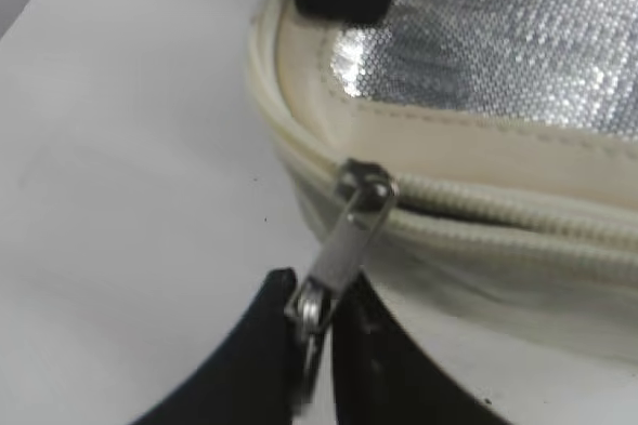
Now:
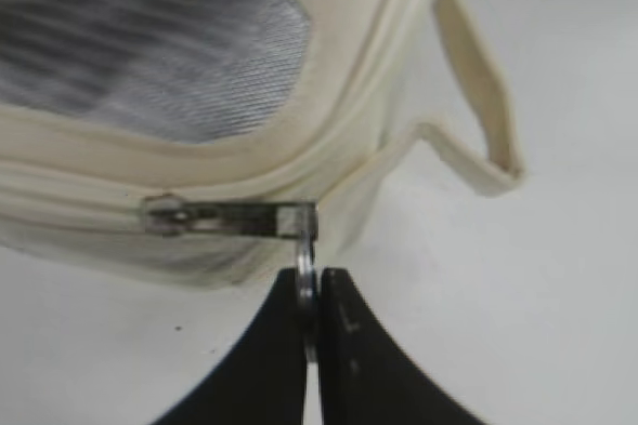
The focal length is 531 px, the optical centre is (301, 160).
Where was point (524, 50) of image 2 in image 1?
out of view
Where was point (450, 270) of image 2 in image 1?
out of view
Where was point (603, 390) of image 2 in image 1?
out of view
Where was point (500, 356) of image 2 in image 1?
out of view
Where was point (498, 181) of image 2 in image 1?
out of view
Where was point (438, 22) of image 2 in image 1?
out of view
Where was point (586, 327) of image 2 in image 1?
out of view
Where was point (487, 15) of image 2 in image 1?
out of view
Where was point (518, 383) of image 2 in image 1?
out of view
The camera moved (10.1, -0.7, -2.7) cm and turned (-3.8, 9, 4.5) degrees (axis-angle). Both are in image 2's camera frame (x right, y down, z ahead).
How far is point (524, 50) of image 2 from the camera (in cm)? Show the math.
Match in image 1: out of view, so can't triangulate
Depth ≈ 26.1 cm
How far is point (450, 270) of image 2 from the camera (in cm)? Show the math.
Match in image 1: out of view, so can't triangulate
Depth ≈ 23.1 cm
